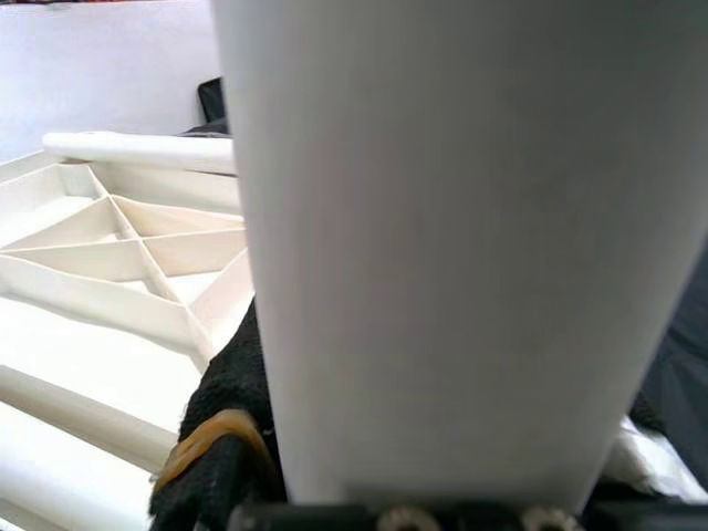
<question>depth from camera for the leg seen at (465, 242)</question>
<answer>0.046 m</answer>
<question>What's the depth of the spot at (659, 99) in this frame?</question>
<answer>0.041 m</answer>
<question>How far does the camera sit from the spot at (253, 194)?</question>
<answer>0.054 m</answer>
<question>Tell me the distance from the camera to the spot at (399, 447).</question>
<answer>0.060 m</answer>
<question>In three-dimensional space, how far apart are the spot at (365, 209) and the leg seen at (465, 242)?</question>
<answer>0.011 m</answer>
